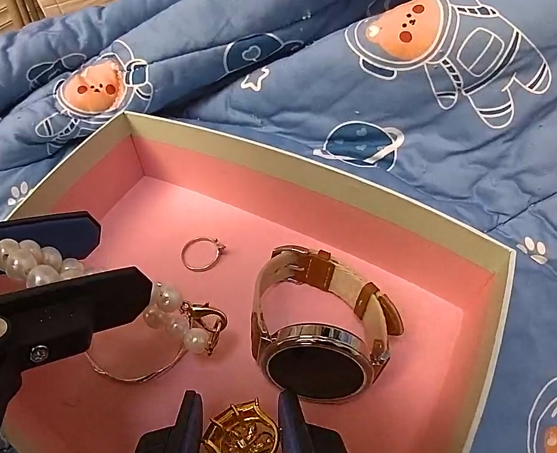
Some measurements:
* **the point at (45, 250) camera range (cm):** 10
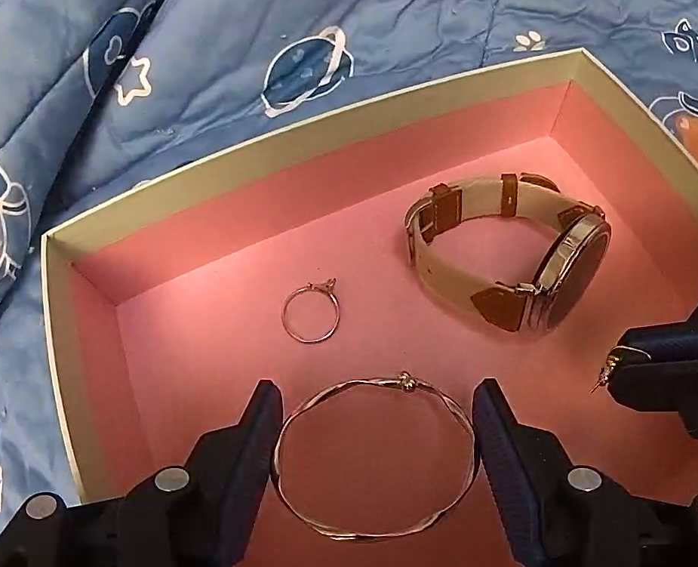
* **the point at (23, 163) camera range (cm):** 14
